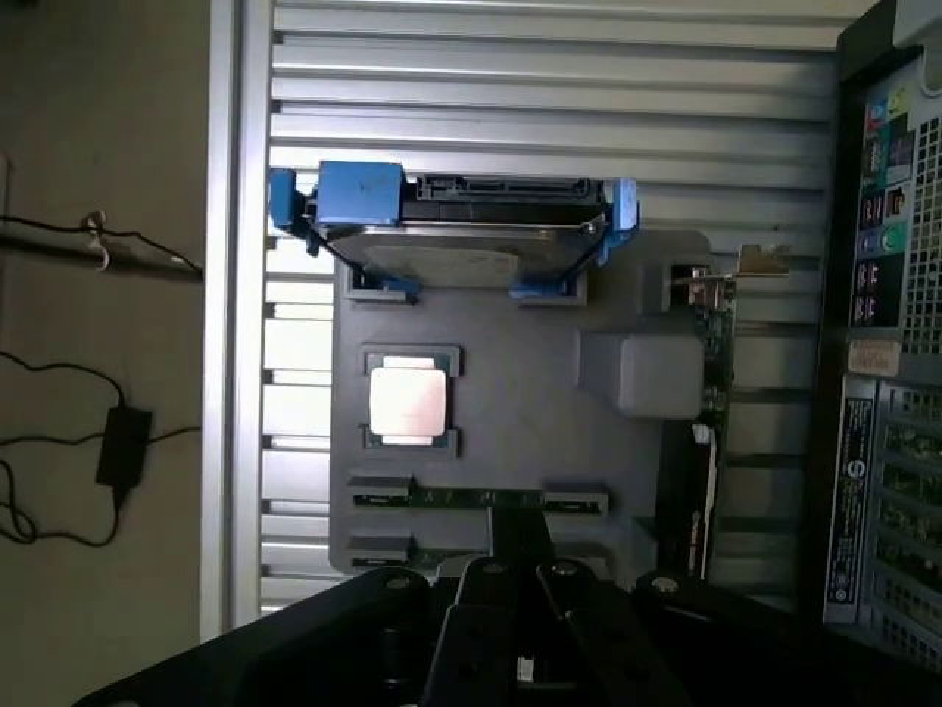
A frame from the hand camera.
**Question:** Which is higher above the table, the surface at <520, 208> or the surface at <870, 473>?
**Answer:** Of the surface at <520, 208> and the surface at <870, 473>, the surface at <520, 208> is higher.

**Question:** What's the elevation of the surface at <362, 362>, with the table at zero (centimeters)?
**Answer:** Measured up from the table, the surface at <362, 362> is at 1.9 cm.

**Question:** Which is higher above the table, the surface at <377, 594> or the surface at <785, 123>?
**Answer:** Of the surface at <377, 594> and the surface at <785, 123>, the surface at <377, 594> is higher.

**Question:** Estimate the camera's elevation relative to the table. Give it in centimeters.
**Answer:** The camera is 34.5 cm above the table.

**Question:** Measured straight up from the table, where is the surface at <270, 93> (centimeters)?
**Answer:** Measured up from the table, the surface at <270, 93> is at 0.0 cm.

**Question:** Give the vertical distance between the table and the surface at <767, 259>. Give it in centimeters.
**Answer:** Measured up from the table, the surface at <767, 259> is at 12.7 cm.

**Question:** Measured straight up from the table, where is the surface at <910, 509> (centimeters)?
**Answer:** Measured up from the table, the surface at <910, 509> is at 5.0 cm.

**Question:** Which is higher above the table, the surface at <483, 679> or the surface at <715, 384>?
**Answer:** The one that's higher is the surface at <483, 679>.

